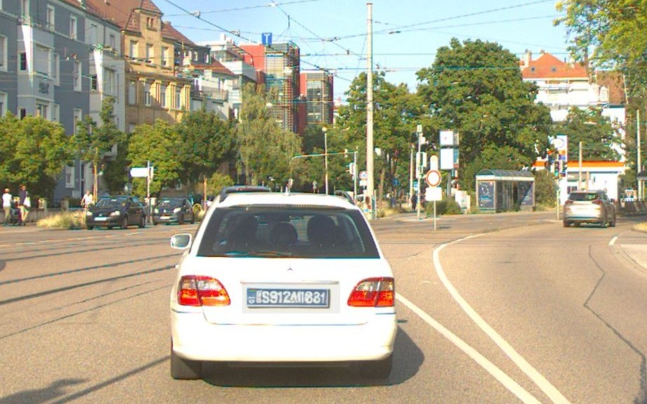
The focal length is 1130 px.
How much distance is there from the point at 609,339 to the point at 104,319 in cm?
582

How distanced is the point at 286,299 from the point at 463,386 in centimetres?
191

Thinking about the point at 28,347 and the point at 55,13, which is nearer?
the point at 28,347

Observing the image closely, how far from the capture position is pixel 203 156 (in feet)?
259

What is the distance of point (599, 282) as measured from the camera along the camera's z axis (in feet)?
62.5

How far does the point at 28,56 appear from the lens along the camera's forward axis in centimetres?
7124

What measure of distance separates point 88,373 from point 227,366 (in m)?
2.21

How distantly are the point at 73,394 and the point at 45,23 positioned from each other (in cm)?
7156

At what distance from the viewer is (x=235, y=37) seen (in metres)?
31.3

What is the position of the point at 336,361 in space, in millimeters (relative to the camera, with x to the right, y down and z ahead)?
(95, 1068, 7917)

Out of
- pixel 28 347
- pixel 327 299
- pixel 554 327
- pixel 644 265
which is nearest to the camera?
pixel 327 299

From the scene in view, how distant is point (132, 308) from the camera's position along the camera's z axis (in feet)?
48.3

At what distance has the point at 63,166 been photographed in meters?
68.4

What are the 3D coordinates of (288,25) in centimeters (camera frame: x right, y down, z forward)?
(-100, -495, 3312)

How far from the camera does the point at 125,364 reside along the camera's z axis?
1011 cm

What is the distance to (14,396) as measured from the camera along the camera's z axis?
8585 millimetres

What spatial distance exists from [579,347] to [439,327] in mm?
1847

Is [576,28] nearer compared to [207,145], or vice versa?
[576,28]

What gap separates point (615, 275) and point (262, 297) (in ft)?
44.9

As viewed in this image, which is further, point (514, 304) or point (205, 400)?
point (514, 304)

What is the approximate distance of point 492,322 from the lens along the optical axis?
1333cm

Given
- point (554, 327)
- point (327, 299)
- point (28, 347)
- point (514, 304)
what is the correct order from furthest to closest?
point (514, 304) > point (554, 327) > point (28, 347) > point (327, 299)

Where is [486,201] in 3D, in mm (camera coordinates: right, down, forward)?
(11415, -19, 78065)
